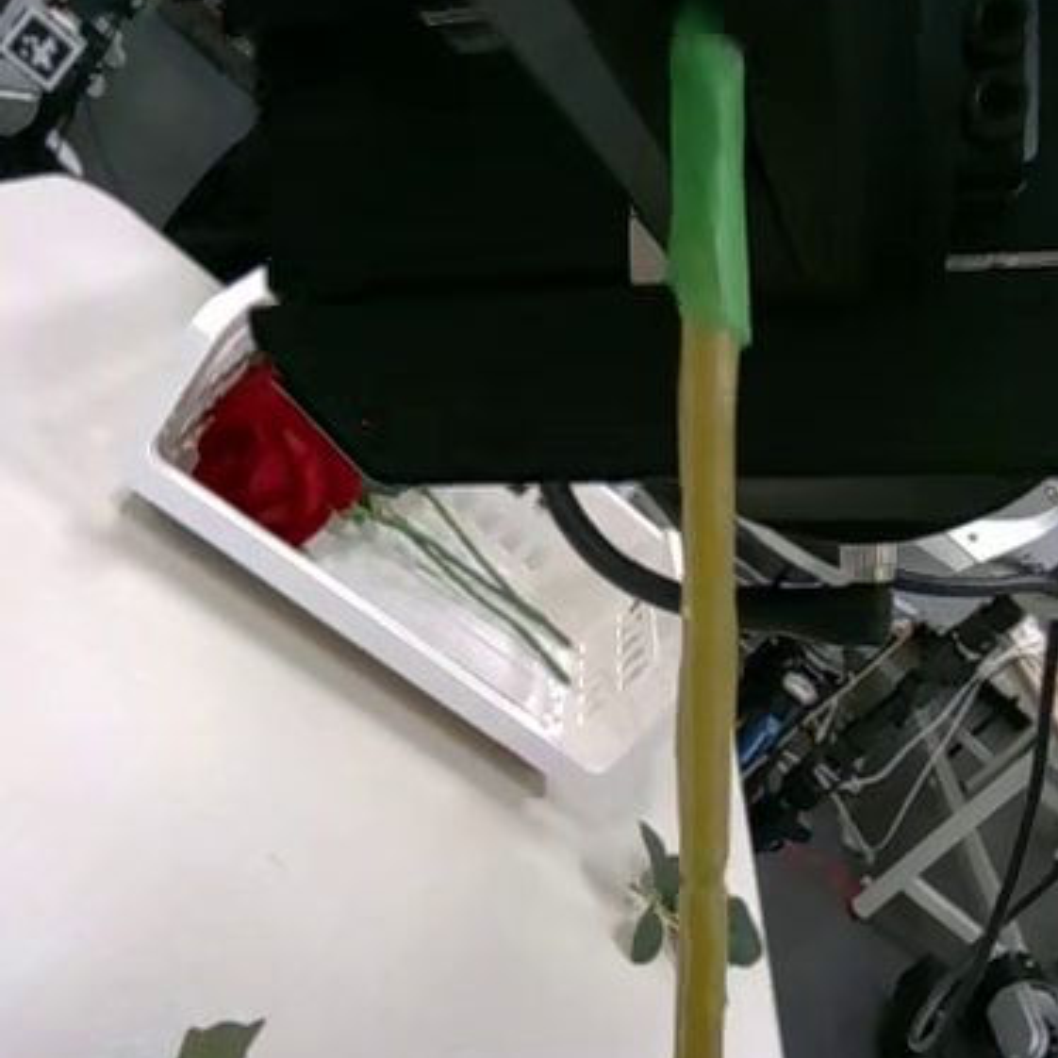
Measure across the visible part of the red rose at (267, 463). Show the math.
Real span ≈ 9.8 cm
Edge pixels: (216, 402), (320, 525)
Span in the image = sqrt((320 - 216)^2 + (525 - 402)^2) = 161 px
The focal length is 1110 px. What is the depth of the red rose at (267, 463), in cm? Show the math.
Depth = focal length * real span / span in the image = 1110 * 9.8 / 161 = 67.6 cm
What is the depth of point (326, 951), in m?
0.486
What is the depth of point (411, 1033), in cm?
48.6
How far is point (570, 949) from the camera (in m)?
0.613
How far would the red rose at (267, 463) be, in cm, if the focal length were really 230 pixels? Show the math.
Depth = focal length * real span / span in the image = 230 * 9.8 / 161 = 14.0 cm
